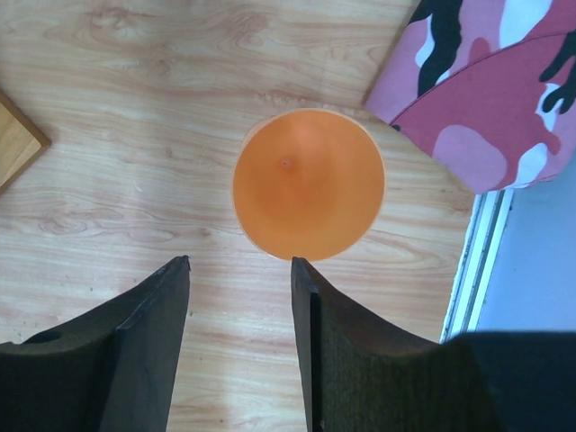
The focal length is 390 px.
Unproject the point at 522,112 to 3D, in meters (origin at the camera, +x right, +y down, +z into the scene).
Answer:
(0.184, -0.082, 0.320)

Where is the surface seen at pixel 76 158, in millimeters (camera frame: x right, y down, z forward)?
(-197, -53, 342)

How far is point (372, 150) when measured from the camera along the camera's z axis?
0.208 metres

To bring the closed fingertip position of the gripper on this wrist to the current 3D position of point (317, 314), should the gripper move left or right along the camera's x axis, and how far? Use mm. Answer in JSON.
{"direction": "right", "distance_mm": 26}

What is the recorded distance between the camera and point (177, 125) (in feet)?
1.133

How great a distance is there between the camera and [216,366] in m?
0.410

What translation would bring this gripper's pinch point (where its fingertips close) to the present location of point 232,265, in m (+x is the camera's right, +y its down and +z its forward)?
(-0.037, 0.031, 0.236)

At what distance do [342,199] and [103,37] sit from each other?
25.5cm

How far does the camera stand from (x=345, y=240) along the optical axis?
0.218 m

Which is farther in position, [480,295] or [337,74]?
[480,295]

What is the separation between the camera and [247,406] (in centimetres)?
42.6

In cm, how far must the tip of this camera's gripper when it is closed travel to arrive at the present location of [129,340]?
7.6

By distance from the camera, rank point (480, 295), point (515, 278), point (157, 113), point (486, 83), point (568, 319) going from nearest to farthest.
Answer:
point (486, 83) → point (157, 113) → point (568, 319) → point (515, 278) → point (480, 295)

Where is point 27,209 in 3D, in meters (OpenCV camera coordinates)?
(-0.249, -0.006, 0.347)

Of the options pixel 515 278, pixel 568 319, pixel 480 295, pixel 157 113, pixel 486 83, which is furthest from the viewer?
pixel 480 295

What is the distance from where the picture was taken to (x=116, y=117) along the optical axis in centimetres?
33.7

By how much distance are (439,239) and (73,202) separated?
36.0cm

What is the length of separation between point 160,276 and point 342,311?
5.7 centimetres

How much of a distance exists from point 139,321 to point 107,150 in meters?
0.306

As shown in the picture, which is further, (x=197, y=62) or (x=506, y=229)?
(x=506, y=229)

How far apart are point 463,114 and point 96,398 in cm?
33.5

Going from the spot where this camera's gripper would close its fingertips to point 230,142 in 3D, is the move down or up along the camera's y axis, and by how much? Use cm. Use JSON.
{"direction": "up", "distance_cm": 8.6}

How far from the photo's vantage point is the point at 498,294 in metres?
0.456

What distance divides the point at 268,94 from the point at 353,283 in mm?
204

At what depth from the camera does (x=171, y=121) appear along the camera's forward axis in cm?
34.4

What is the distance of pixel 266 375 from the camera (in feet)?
1.373

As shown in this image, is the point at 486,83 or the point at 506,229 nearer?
the point at 486,83
